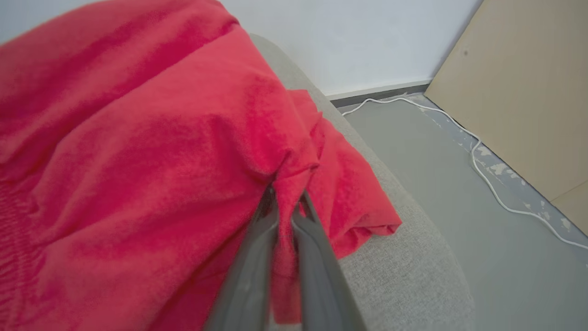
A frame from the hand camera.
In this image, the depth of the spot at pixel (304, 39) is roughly 55 cm.
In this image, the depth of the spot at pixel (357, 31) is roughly 58 cm.
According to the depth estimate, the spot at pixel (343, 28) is 56 cm from the camera.
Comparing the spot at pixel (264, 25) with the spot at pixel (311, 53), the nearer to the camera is the spot at pixel (264, 25).
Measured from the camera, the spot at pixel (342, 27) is 56 cm away.
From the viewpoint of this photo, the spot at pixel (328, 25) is 54 cm away.
